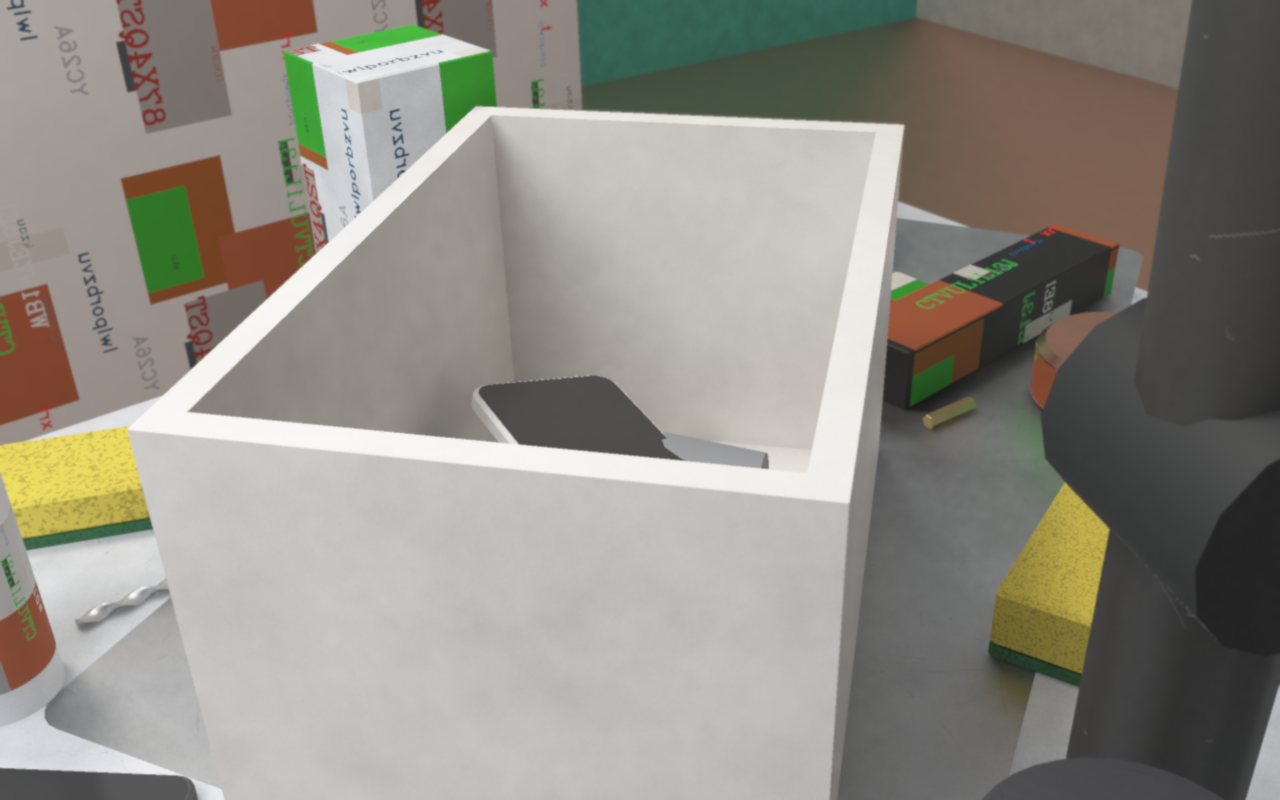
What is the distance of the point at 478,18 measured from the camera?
1.152 m

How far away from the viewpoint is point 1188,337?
0.286 m

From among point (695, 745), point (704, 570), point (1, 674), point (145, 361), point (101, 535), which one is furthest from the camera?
point (145, 361)

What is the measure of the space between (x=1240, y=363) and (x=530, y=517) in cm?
17.6

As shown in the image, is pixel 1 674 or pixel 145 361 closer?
pixel 1 674

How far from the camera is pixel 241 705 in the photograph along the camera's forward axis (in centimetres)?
40.8

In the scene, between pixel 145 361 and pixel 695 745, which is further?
pixel 145 361

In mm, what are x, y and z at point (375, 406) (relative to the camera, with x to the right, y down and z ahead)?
(-102, 3, 499)

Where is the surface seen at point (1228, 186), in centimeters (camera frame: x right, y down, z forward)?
(12.1, -4.4, 26.5)

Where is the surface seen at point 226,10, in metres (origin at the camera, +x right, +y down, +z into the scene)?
(-0.324, -0.305, 1.010)

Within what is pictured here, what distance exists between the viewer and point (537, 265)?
635 millimetres

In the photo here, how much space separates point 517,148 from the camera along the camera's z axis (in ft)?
1.991

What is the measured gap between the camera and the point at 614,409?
0.558 meters

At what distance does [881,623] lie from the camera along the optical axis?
0.540 meters

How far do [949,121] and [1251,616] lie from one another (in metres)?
3.942

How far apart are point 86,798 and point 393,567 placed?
0.183 metres

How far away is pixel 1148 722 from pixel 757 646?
0.103 m

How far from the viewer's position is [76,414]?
1.060 meters

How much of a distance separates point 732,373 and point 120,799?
33.3cm

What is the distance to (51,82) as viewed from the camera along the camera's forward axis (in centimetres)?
95.1

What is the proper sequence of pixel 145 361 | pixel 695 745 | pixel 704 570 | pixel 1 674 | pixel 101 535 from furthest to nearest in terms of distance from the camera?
1. pixel 145 361
2. pixel 101 535
3. pixel 1 674
4. pixel 695 745
5. pixel 704 570

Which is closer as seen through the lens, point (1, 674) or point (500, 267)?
point (1, 674)

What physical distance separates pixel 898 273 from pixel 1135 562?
21.08 inches
